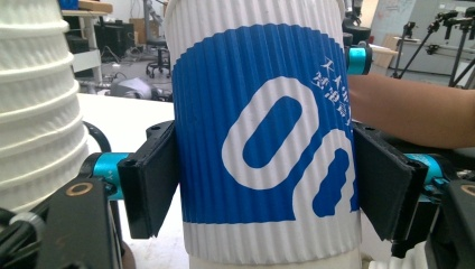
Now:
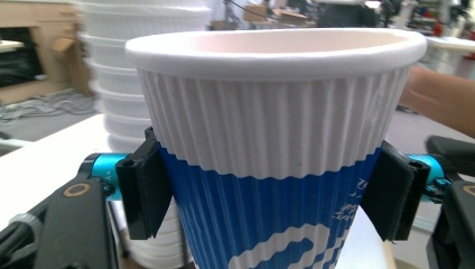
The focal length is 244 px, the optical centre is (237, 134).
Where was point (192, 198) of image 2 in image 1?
on the gripper
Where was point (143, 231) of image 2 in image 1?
on the gripper
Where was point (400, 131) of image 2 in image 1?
hidden
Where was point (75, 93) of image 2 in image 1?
out of view
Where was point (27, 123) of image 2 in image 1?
out of view
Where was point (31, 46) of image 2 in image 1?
out of view
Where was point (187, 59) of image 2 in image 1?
out of view
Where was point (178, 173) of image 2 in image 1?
on the gripper
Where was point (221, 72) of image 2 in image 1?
out of view
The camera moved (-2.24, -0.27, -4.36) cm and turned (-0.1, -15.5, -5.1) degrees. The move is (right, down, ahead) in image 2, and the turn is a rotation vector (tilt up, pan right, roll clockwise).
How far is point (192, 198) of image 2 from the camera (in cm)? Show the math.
Same point in image 1: it moves with the camera, so can't triangulate
Depth by eye ≈ 6.8 cm
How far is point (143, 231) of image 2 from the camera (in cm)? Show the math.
Same point in image 1: it moves with the camera, so can't triangulate
Depth by eye ≈ 7.6 cm
